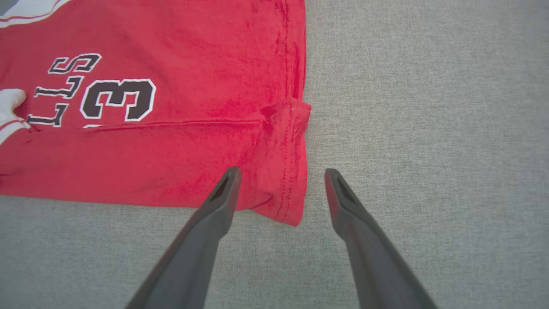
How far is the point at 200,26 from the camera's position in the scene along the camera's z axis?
211mm

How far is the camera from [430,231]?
154 millimetres

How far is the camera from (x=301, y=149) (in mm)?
157

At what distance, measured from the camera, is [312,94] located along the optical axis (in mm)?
184

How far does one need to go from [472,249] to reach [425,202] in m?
0.047

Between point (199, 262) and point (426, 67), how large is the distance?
222mm

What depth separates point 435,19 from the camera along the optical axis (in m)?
0.192

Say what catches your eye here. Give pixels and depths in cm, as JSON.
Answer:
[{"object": "stitched hem", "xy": [291, 171], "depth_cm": 14.5}]

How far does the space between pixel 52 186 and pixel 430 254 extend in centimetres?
33.4

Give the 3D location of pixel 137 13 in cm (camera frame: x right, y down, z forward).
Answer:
(-14.9, -15.3, 22.3)

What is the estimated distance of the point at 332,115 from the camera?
0.177 m

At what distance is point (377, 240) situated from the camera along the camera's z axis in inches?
2.64

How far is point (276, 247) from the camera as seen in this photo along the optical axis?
0.165 metres

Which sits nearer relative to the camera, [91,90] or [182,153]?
[182,153]

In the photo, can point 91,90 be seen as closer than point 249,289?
No

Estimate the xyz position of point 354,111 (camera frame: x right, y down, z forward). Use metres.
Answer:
(0.067, -0.035, 0.176)

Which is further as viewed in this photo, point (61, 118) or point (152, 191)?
point (61, 118)
